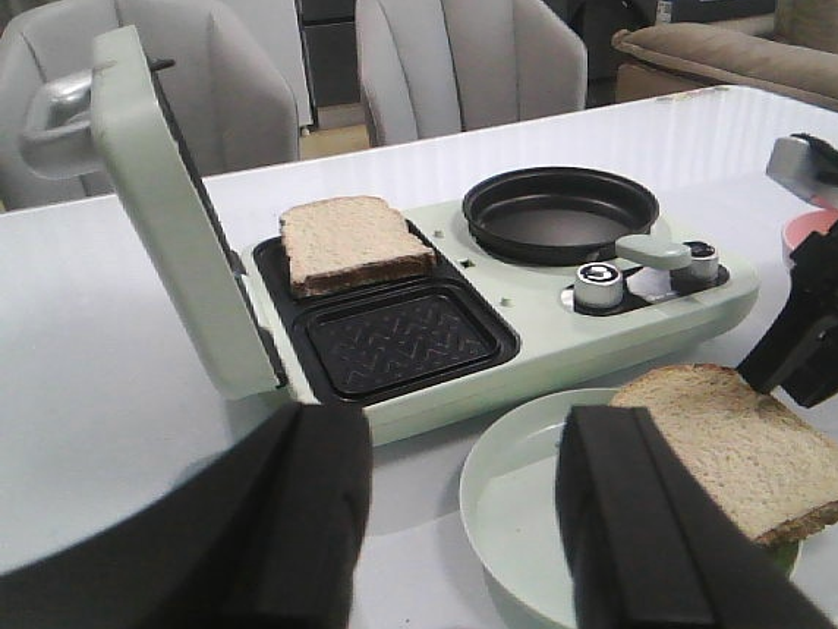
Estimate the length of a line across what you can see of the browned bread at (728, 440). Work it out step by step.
Physical span ≈ 13.5 cm
Endpoints: (645, 376), (834, 522)
Span in pixels = √((834 - 645)² + (522 - 376)²) = 239 px
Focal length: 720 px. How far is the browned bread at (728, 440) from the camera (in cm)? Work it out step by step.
Depth = focal length · physical span / span in pixels = 720 · 13.5 / 239 = 40.7 cm
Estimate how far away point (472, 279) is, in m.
0.530
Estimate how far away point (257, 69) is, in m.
1.206
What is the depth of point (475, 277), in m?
0.532
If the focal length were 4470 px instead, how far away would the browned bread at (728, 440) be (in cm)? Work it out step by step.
Depth = focal length · physical span / span in pixels = 4470 · 13.5 / 239 = 252.5 cm
